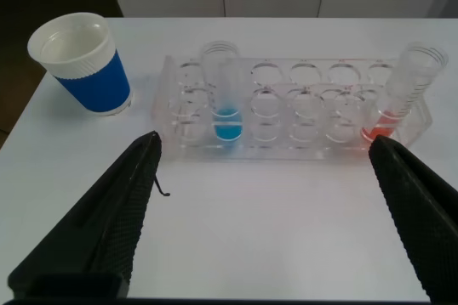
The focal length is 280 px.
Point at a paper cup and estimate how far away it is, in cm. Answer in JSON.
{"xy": [71, 46], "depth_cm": 27.3}
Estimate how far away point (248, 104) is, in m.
0.248
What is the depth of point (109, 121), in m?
0.324
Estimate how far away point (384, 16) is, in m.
0.948
